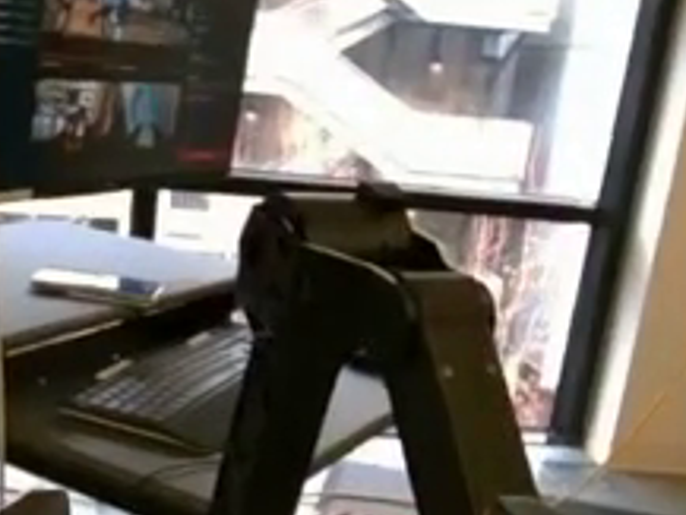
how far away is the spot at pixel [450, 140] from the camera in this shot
About 11.5 feet.
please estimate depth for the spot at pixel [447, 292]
About 1.6 feet.
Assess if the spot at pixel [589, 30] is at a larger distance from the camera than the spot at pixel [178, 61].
Yes.
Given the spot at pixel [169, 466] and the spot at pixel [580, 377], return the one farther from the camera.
The spot at pixel [580, 377].
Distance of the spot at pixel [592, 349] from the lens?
About 12.1 feet.
